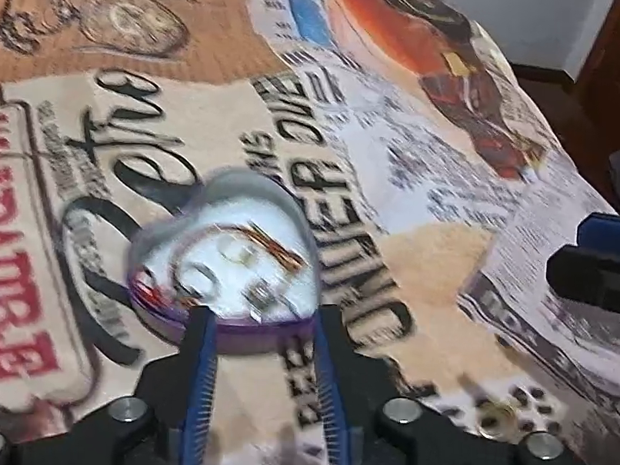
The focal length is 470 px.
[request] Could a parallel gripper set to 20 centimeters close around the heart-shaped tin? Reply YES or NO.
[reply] YES
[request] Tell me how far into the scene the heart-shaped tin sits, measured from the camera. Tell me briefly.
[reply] 24.0 centimeters from the camera.
